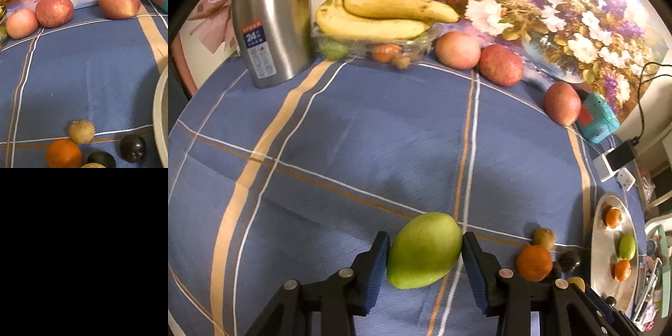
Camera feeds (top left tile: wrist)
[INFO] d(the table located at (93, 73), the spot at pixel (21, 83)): 11.6 cm
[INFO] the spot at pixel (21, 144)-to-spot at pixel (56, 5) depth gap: 11.9 cm
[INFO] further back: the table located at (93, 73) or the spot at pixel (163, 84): the table located at (93, 73)
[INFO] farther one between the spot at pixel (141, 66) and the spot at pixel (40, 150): the spot at pixel (141, 66)
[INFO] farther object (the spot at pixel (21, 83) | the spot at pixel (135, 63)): the spot at pixel (21, 83)
